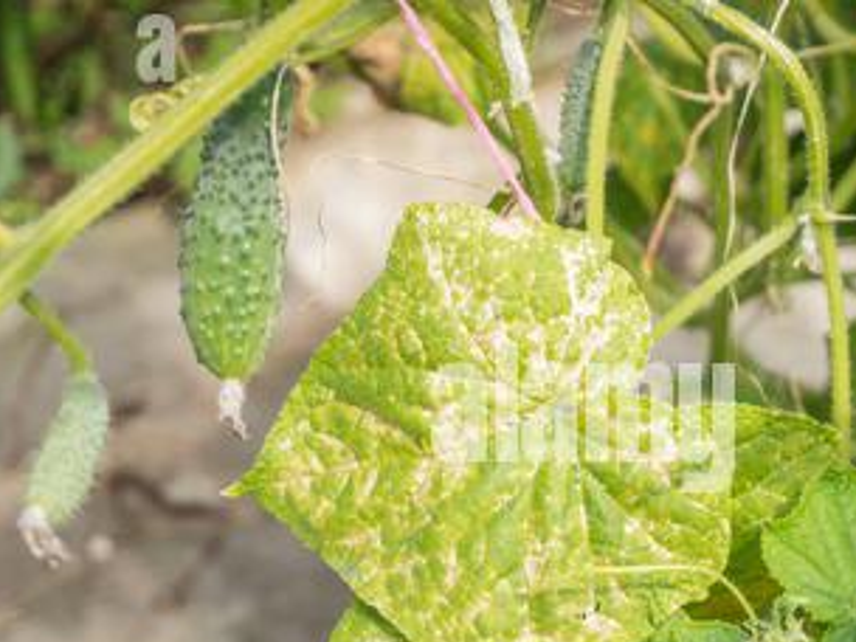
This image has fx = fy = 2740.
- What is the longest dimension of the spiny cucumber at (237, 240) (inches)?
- 3.6 in
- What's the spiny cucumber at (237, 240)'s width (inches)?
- 1.1 in
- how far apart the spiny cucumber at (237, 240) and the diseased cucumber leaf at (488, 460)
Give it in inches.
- 3.7 in
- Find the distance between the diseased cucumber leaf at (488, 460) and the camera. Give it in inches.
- 27.7 in
